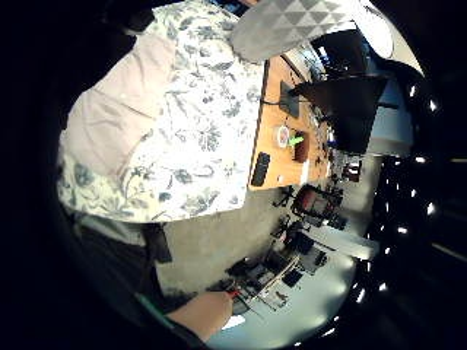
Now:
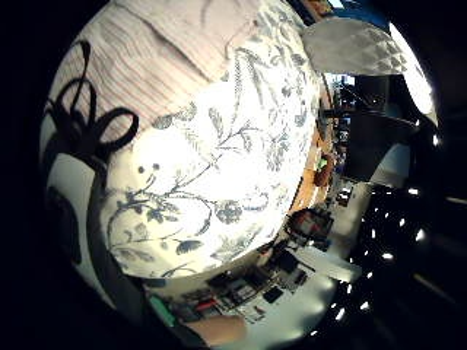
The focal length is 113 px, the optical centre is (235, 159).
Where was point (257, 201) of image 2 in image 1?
[203, 171]
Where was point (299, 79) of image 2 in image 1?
[225, 82]
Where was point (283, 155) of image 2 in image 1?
[217, 139]
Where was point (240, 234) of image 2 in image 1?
[197, 193]
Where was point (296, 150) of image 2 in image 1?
[233, 134]
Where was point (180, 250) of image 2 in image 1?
[158, 197]
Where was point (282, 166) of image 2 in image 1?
[219, 147]
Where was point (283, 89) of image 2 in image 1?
[204, 99]
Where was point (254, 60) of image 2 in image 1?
[176, 93]
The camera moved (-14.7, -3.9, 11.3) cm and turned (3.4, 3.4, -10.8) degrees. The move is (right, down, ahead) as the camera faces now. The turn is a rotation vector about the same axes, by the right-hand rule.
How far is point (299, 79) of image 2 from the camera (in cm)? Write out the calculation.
In image 1: (225, 82)
Lens distortion: too large to triangulate
Estimated depth ≈ 19.5 cm
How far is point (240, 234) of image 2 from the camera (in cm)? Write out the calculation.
In image 1: (197, 193)
Lens distortion: too large to triangulate
Estimated depth ≈ 16.1 cm
